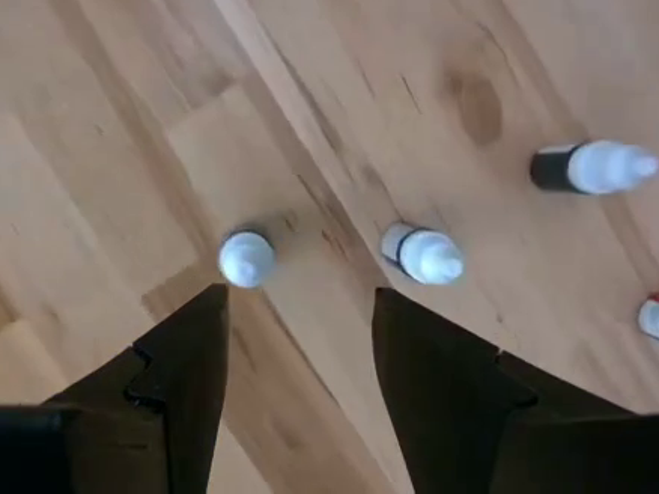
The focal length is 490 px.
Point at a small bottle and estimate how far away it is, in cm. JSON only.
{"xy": [601, 167], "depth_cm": 15.5}
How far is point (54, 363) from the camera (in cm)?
19.9
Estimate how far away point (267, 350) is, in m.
0.20
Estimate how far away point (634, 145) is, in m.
0.19
